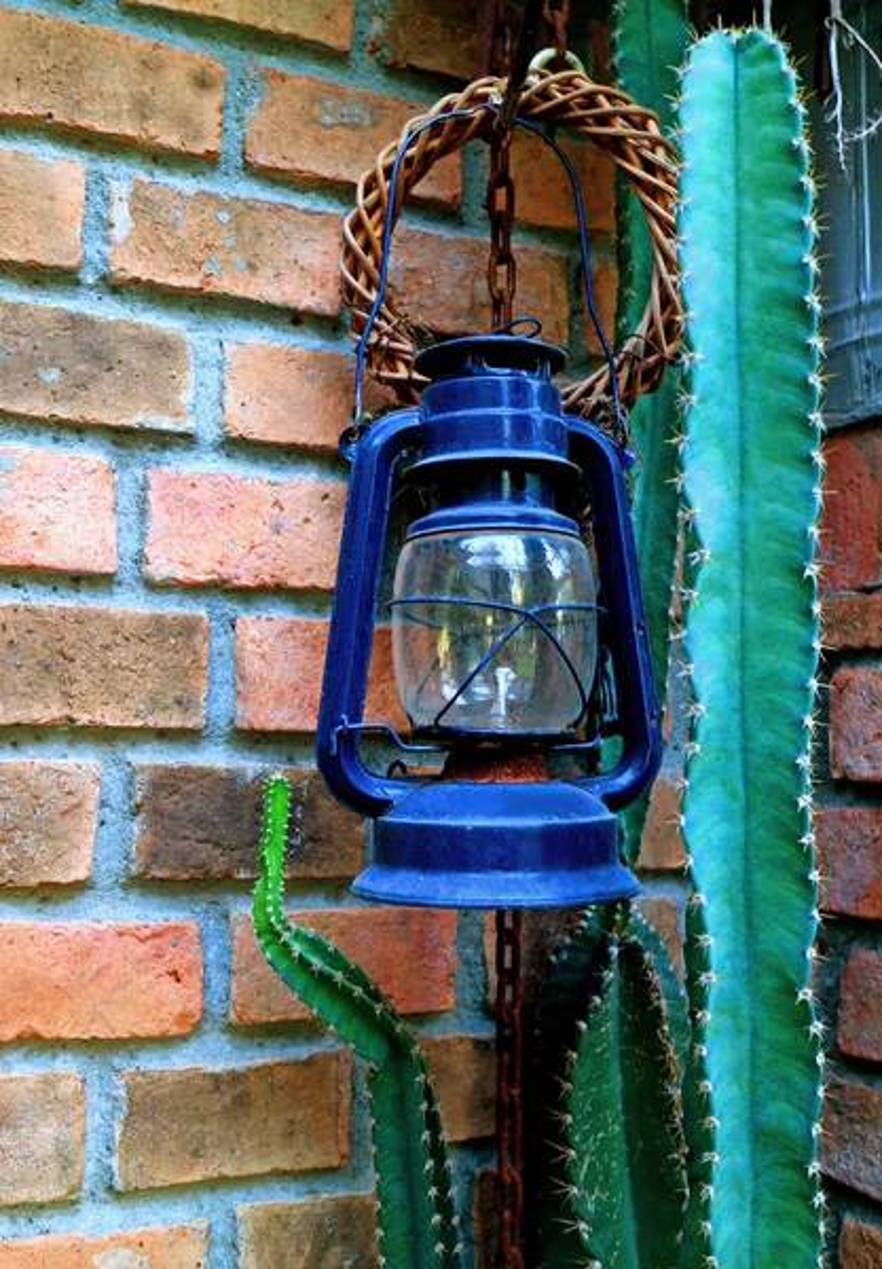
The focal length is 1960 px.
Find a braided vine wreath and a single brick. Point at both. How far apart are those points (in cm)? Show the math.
Braided vine wreath: pixel (447, 138), depth ≈ 94.6 cm
Single brick: pixel (233, 1122), depth ≈ 95.7 cm
Offset in the image plane ≈ 49.0 cm
Depth offset = 95.7 - 94.6 = 1.1 cm
Total distance = √(offset in the image plane² + depth offset²) = √(49.0² + 1.1²) = 49.0 cm
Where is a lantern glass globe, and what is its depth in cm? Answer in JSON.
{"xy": [495, 631], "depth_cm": 86.4}
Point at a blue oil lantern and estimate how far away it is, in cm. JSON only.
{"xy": [491, 639], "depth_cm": 86.5}
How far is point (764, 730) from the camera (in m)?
0.878
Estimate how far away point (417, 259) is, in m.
1.036
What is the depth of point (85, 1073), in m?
0.939
